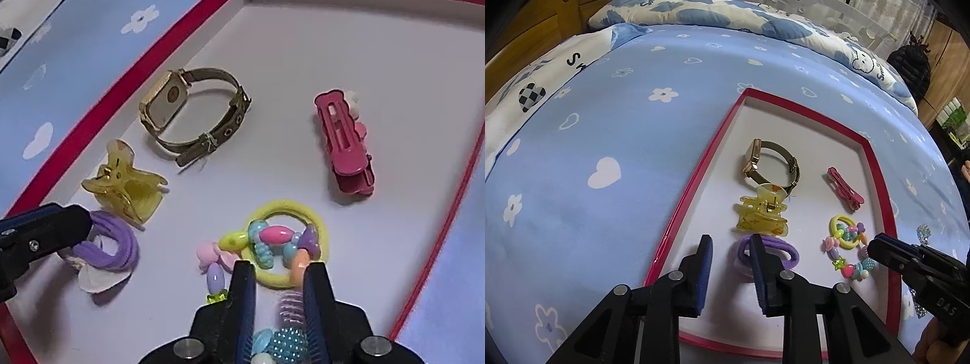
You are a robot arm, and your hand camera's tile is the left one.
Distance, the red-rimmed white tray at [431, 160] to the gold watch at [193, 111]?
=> About 5.6 inches.
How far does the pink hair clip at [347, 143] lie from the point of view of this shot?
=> Close to 6.4 inches.
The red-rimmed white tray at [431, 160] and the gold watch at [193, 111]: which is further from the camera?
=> Farther: the gold watch
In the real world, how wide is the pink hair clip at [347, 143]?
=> Just about 0.7 inches.
